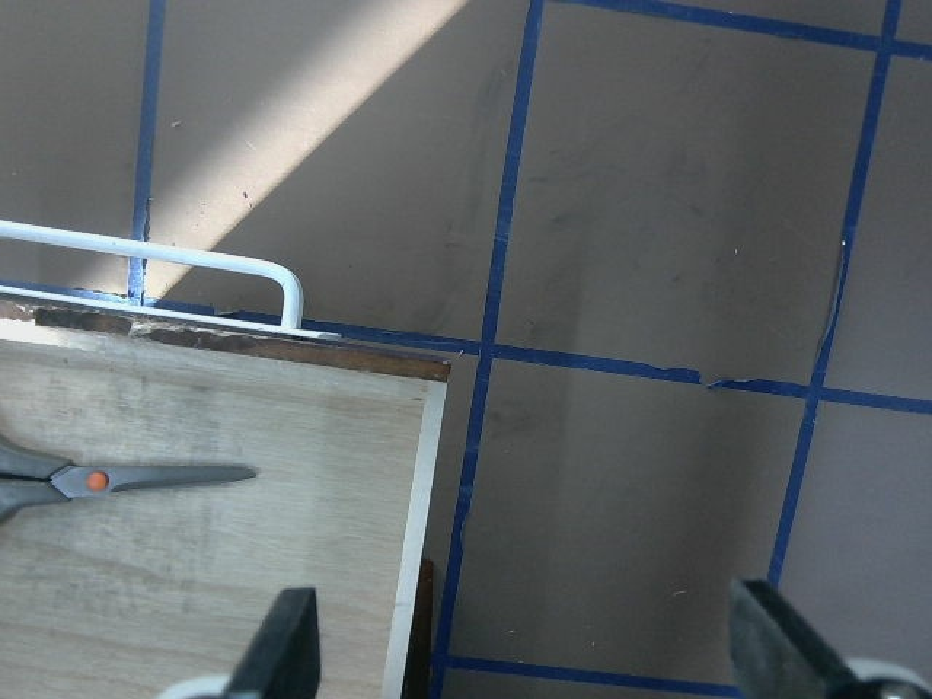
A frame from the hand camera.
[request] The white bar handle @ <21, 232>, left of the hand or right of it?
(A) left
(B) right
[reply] A
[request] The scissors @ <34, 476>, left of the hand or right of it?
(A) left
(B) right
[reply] A
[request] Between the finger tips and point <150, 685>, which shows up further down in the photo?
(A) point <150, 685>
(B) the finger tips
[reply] A
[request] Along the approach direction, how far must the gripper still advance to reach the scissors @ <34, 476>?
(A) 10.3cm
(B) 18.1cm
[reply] B
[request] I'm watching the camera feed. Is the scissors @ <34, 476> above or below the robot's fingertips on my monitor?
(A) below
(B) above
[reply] B
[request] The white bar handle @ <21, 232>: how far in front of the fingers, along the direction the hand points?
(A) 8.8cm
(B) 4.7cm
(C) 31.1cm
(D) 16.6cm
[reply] D
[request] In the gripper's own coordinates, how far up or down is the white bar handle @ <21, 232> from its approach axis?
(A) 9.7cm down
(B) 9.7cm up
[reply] B
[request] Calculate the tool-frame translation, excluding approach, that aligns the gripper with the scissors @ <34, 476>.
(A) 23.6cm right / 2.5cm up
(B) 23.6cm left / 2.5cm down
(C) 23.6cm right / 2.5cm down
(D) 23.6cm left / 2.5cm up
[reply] B
